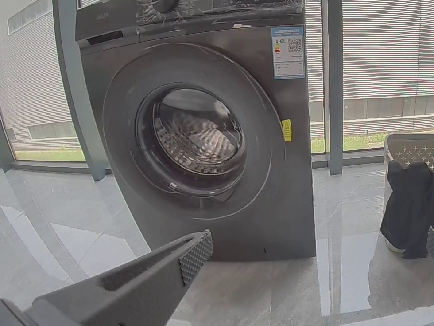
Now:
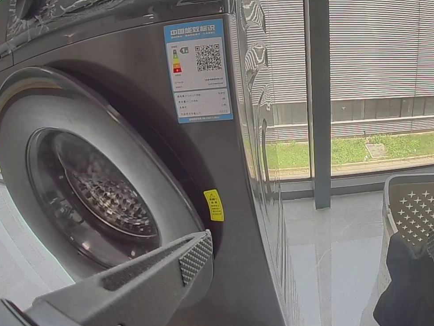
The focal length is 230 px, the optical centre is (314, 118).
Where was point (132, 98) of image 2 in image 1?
[247, 65]
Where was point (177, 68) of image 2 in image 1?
[277, 50]
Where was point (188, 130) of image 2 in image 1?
[279, 83]
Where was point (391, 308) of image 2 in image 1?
[392, 213]
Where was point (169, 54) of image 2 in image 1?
[273, 42]
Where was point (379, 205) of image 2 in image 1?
[382, 172]
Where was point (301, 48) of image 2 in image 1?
[319, 46]
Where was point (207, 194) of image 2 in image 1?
[284, 122]
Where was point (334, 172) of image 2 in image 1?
[345, 149]
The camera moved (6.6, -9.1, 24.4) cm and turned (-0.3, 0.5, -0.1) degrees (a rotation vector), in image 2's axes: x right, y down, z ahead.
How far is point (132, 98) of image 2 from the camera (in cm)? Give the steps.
Same point in image 1: (247, 65)
Lens distortion: too large to triangulate
Estimated depth ≈ 22.5 cm
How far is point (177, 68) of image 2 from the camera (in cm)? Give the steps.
Same point in image 1: (277, 50)
Lens distortion: too large to triangulate
Estimated depth ≈ 22.2 cm
